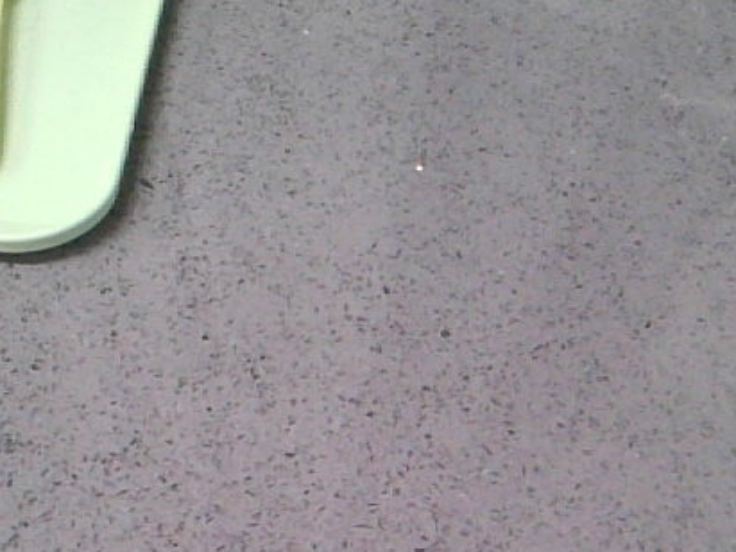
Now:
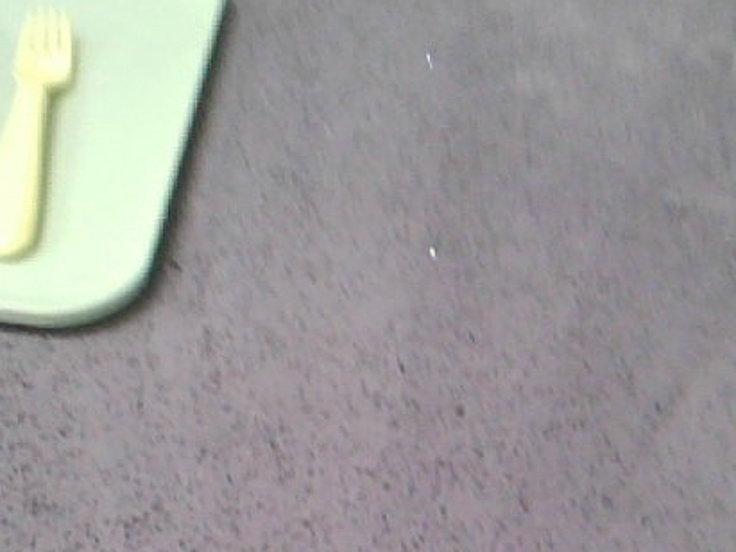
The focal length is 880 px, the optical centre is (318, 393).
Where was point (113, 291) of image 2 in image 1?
[81, 213]
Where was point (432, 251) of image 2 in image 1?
[417, 163]
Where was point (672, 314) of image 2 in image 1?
[665, 225]
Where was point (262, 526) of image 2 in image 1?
[244, 458]
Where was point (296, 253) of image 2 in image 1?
[273, 167]
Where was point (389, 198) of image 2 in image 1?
[370, 104]
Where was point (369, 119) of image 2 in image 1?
[349, 16]
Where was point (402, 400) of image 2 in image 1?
[386, 323]
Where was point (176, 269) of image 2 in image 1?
[147, 187]
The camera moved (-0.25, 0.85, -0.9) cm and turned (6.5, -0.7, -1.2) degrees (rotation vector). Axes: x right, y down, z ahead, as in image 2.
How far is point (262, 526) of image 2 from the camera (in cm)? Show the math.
In image 1: (244, 458)
Lens distortion: small
With the camera's turn undone = (244, 458) rotated by (-6.5, 0.7, 1.2) degrees = (251, 558)
Disparity in y = 558 − 526 = 32 px
Pixels from centre = 558 − 393 = 165 px
Depth = (focal length × move down − pixels from centre × move ahead) ÷ disparity = (880 × 0.85 − 165 × (-0.9)) ÷ 32 = (748 − (-148.5)) ÷ 32 = 896.5 ÷ 32 = 28.0 cm
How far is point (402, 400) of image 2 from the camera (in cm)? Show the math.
In image 1: (386, 323)
Lens distortion: small
With the camera's turn undone = (386, 323) rotated by (-6.5, 0.7, 1.2) degrees = (397, 425)
Disparity in y = 425 − 400 = 25 px
Pixels from centre = 425 − 393 = 32 px
Depth = (focal length × move down − pixels from centre × move ahead) ÷ disparity = (880 × 0.85 − 32 × (-0.9)) ÷ 25 = (748 − (-28.8)) ÷ 25 = 776.8 ÷ 25 = 31.1 cm
